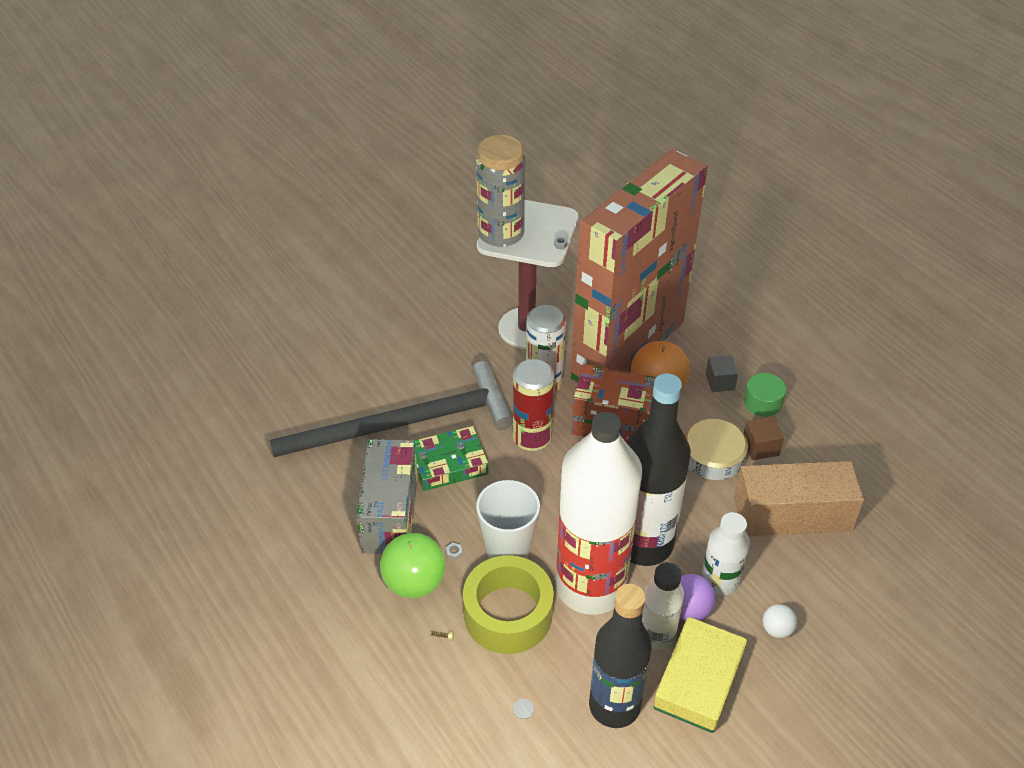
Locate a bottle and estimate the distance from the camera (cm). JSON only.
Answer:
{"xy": [659, 474], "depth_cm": 137.0}

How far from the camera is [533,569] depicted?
144.9 cm

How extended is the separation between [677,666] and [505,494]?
0.295 meters

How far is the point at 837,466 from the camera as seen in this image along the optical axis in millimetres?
1529

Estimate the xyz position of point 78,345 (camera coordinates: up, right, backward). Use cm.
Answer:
(5.7, -63.7, -176.3)

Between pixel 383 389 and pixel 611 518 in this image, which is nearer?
pixel 611 518

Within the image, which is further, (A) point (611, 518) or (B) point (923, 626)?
(B) point (923, 626)

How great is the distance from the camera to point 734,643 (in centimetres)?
139.7

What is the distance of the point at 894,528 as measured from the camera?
5.083 feet

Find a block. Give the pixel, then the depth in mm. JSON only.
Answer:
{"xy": [763, 438], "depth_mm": 1598}

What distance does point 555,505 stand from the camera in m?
1.572

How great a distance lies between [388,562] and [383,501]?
0.080 metres

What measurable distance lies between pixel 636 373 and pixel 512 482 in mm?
263

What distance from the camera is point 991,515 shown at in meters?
1.564

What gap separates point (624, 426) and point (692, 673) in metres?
0.370

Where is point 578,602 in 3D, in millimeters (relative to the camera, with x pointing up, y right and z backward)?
(-264, 80, -1449)

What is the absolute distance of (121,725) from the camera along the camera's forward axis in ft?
4.473

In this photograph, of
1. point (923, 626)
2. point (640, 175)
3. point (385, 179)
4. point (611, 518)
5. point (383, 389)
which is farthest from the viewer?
point (385, 179)

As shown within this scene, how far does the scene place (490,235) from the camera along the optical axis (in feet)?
5.244
